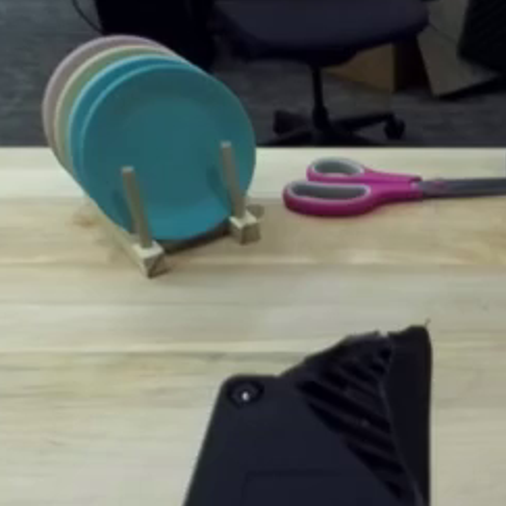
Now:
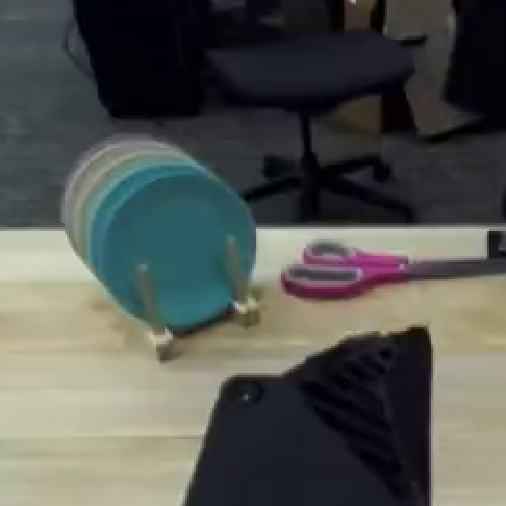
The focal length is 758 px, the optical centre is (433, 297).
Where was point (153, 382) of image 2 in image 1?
[138, 297]
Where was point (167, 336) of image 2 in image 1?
[156, 249]
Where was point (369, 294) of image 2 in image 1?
[378, 213]
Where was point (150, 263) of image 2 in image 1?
[137, 166]
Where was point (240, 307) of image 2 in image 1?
[237, 222]
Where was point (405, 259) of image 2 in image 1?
[417, 177]
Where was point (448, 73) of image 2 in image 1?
[464, 29]
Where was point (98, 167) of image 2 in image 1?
[80, 62]
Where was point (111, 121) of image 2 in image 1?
hidden
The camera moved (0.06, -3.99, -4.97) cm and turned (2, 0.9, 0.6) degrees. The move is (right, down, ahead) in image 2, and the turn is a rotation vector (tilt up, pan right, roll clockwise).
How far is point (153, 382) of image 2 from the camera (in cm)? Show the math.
Same point in image 1: (138, 297)
Lens distortion: small
Without the rotation = (138, 297) rotated by (-2, -0.9, -0.6) degrees = (124, 327)
Disparity in y = 327 − 382 = -55 px
Pixels from centre = 327 − 297 = 30 px
Depth = (focal length × move down − pixels from centre × move ahead) / disparity = (758 × (-3.99) − 30 × (-4.97)) / (-55) = (-3024.42 − (-149.1)) / (-55) = -2875.32 / (-55) = 52.3 cm
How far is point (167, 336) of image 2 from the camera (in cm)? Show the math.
Same point in image 1: (156, 249)
Lens distortion: small
Without the rotation = (156, 249) rotated by (-2, -0.9, -0.6) degrees = (143, 278)
Disparity in y = 278 − 336 = -58 px
Pixels from centre = 278 − 297 = -19 px
Depth = (focal length × move down − pixels from centre × move ahead) / disparity = (758 × (-3.99) − (-19) × (-4.97)) / (-58) = (-3024.42 − 94.43) / (-58) = -3118.85 / (-58) = 53.8 cm
